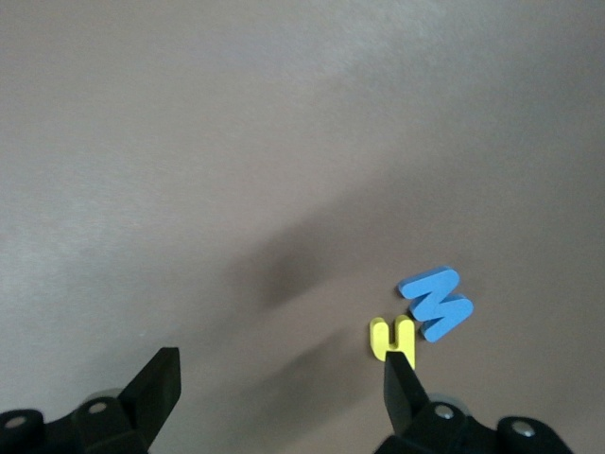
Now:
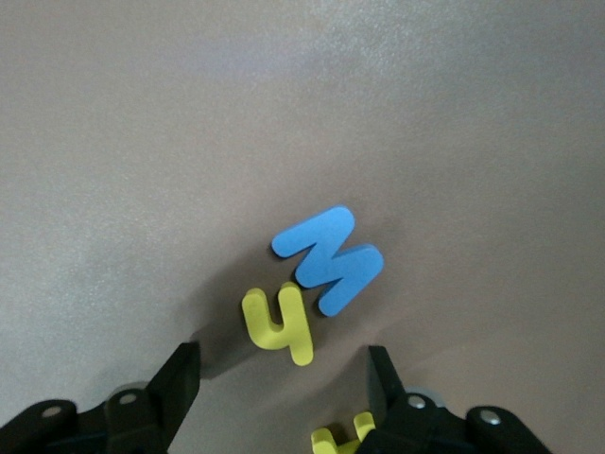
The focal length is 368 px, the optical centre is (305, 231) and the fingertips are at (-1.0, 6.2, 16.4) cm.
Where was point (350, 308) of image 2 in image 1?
[445, 338]
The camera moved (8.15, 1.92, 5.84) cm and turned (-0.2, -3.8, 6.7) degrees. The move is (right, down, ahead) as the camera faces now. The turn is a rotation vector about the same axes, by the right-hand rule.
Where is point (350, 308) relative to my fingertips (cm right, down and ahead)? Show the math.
In image 1: (445, 338)
Lens distortion: small
Without the rotation = (445, 338) rotated by (0.2, 3.8, -6.7) degrees = (485, 321)
Parallax in x = 485 - 350 = 135 px
Pixels from centre = 485 - 305 = 180 px
Depth = (focal length * move right - pixels from centre * move ahead) / parallax = (368 * 8.15 - 180 * 5.84) / 135 = (2999.2 - 1051.2) / 135 = 1948 / 135 = 14.4 cm
Right of the camera = (x - centre x) * depth / focal length = (350 - 305) * 14.4 / 368 = 1.8 cm
Down from the camera = (y - centre y) * depth / focal length = (308 - 231) * 14.4 / 368 = 3.0 cm
From the fingertips = (right, down, depth) - fingertips = (1.8, 3.0, 14.4) - (-1.0, 6.2, 16.4) = (2.8, -3.2, -2.0) cm
Between the fingers? no
